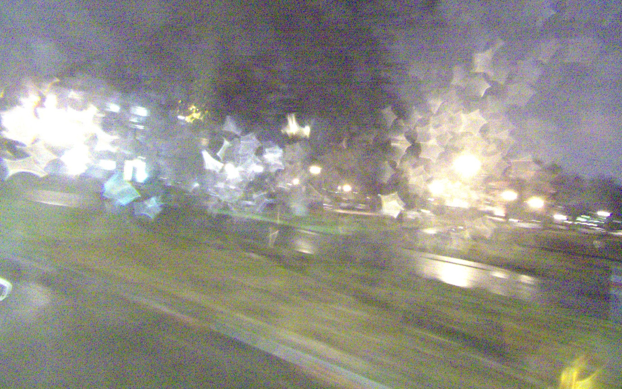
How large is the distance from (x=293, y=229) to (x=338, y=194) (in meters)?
13.0

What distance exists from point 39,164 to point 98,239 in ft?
164

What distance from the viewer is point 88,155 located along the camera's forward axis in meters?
46.1

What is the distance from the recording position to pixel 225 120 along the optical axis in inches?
950

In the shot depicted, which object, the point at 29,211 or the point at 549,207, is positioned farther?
the point at 549,207

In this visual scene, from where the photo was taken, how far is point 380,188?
955 inches

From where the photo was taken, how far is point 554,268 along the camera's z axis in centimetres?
1034

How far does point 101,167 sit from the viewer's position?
46.9 metres

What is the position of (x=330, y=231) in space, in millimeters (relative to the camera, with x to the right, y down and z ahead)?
(704, 1079, 12563)

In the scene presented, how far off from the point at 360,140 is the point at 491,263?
56.1ft

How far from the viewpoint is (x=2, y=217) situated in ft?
27.7

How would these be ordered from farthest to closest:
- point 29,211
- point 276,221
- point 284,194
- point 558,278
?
1. point 284,194
2. point 276,221
3. point 29,211
4. point 558,278

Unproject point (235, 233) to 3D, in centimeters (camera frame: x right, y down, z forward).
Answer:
(-231, 88, 961)

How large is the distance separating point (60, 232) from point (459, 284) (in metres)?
8.60

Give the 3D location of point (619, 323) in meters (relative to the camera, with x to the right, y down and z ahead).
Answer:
(4.97, 1.87, 5.17)

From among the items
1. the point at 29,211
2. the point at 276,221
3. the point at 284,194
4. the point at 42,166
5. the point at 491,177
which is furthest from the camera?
the point at 491,177

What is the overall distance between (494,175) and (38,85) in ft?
285

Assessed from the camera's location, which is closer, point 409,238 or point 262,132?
point 409,238

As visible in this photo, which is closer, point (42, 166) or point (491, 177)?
point (42, 166)

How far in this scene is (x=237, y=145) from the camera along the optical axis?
2161 centimetres

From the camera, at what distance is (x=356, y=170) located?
76.7 feet

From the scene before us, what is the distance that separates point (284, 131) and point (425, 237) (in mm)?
11122

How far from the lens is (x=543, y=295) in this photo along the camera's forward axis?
6.75m
